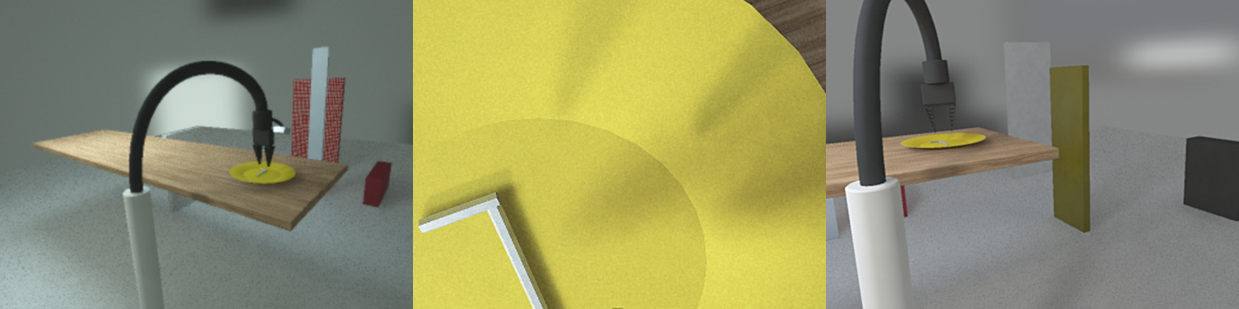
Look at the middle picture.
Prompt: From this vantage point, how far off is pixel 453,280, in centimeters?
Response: ~15.3 centimeters

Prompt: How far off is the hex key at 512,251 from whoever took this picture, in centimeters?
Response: ~14.9 centimeters

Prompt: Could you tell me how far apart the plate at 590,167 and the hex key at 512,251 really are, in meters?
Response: ~0.044 meters

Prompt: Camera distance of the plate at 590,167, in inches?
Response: ~6.0 inches

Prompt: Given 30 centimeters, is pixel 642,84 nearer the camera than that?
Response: yep

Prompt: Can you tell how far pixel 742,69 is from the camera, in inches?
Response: ~5.6 inches

